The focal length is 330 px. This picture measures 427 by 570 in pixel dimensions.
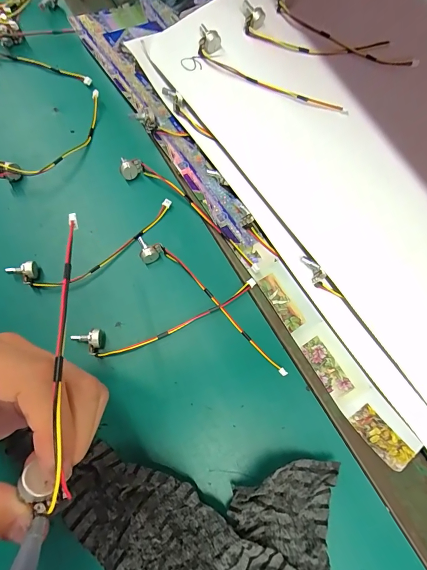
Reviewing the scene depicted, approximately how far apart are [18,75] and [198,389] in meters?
0.394

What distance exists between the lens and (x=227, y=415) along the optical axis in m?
0.285

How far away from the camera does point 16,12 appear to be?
1.231 ft

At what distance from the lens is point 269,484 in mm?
240

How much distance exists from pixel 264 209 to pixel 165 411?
0.204m

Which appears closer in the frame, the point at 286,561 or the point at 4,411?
the point at 4,411

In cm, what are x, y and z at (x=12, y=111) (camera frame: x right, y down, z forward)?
(-21.9, -18.9, 35.5)

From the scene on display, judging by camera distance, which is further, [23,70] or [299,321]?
[23,70]

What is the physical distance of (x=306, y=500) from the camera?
0.254m

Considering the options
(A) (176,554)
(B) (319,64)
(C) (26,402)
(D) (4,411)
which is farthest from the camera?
(B) (319,64)

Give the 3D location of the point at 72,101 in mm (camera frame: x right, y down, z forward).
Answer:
(-152, -198, 353)

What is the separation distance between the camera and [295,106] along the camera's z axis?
0.316m

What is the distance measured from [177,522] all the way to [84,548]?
0.071 meters

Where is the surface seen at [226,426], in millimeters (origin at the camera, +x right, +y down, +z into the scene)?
(11, 121, 282)

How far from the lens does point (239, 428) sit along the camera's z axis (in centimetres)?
28.2

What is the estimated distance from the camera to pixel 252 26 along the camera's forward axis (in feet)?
1.059

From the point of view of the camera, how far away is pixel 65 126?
34.8 centimetres

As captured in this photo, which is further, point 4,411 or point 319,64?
point 319,64

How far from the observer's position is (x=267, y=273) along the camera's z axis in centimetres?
30.4

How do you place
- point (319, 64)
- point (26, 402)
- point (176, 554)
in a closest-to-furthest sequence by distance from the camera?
point (26, 402), point (176, 554), point (319, 64)

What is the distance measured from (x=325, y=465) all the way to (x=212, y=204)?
244mm

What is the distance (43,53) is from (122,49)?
91 mm

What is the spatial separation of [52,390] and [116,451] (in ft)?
0.548
